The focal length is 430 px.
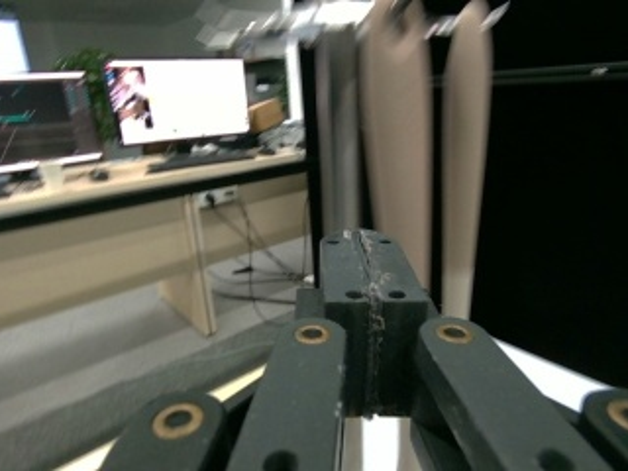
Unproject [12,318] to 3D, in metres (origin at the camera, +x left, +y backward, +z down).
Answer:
(0.946, -1.345, 0.262)

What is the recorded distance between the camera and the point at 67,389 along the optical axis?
59.58 inches

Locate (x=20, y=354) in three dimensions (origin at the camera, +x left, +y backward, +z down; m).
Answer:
(1.185, -1.729, 0.480)

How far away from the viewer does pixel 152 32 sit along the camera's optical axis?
16.347 ft

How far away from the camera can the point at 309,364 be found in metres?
0.064

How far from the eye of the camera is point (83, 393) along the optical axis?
4.907ft

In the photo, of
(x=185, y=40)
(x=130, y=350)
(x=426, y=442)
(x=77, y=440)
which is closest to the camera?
(x=426, y=442)

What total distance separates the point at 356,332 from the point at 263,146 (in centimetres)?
193.8

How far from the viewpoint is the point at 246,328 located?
1.818m

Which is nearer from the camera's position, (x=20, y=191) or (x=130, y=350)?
(x=20, y=191)

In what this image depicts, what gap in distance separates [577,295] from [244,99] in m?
1.472

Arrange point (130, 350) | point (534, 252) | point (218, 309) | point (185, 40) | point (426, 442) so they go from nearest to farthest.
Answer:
point (426, 442) < point (534, 252) < point (130, 350) < point (218, 309) < point (185, 40)

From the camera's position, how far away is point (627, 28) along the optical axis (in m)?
0.904

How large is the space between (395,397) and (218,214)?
165.0 centimetres

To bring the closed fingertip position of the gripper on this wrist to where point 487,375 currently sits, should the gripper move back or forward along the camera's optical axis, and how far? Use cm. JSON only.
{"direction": "back", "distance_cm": 5.2}

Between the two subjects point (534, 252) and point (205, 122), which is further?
point (205, 122)

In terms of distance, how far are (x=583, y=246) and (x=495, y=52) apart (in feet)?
1.825

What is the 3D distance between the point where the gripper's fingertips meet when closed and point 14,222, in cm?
102.2

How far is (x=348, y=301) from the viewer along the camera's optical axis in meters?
0.081

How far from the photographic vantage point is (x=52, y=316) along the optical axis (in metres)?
2.003

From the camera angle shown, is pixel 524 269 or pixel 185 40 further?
pixel 185 40

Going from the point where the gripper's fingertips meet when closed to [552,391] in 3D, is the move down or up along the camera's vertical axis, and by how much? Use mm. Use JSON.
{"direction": "down", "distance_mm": 183}

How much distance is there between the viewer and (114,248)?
1483 mm

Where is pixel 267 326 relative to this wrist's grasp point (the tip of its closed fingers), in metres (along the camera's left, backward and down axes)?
(0.209, -1.724, 0.384)

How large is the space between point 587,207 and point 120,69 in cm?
161.9

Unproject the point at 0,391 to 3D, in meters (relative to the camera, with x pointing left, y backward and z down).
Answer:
(1.110, -1.520, 0.554)

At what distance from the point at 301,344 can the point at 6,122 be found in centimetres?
179.3
